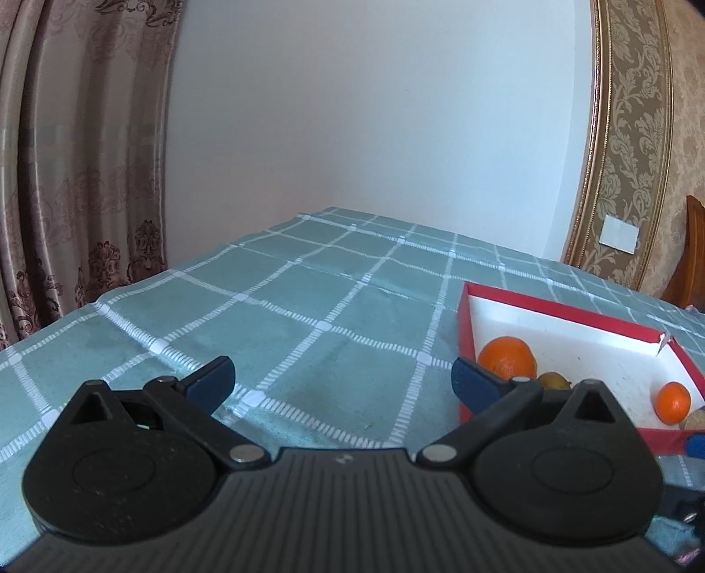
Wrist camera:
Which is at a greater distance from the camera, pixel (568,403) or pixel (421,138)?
pixel (421,138)
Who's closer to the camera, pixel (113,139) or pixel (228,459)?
pixel (228,459)
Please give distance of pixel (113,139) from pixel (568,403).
about 0.971 meters
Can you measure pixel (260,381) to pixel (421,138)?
about 0.784 meters
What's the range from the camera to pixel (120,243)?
about 0.777 meters
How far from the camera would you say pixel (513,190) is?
about 0.819 meters
